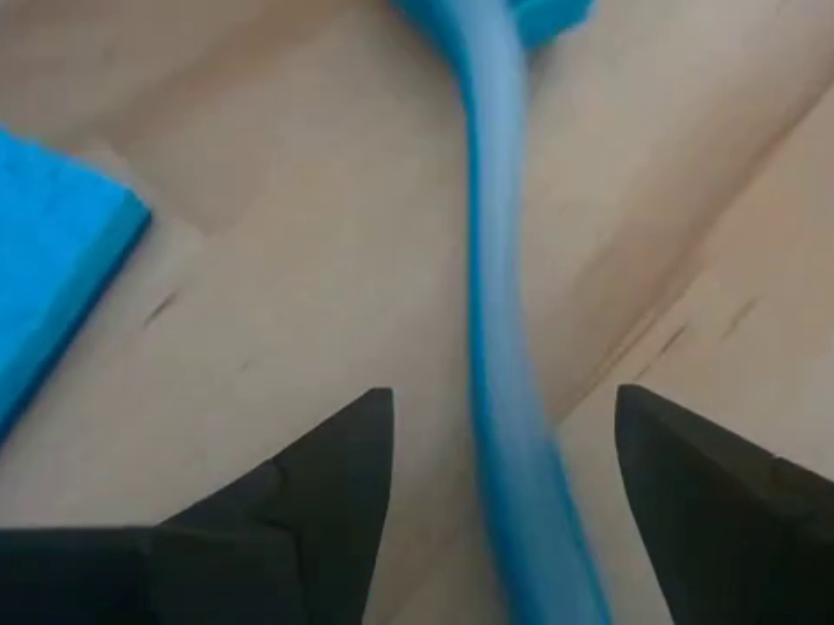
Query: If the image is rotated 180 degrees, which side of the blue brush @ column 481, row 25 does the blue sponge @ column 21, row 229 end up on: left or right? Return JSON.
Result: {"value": "right"}
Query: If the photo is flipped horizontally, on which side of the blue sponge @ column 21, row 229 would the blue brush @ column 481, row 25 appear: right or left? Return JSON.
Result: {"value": "left"}
